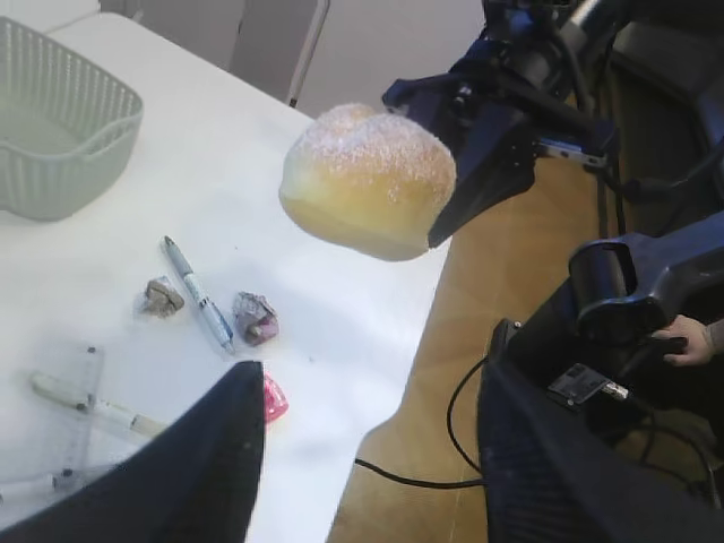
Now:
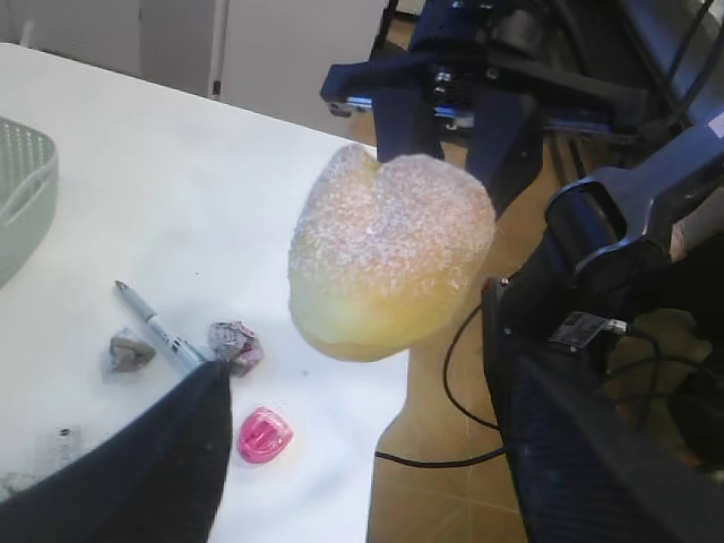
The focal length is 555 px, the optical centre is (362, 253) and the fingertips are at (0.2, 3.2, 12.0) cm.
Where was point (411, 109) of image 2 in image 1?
[433, 107]
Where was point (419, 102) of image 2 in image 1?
[440, 103]
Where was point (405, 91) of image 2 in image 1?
[433, 94]
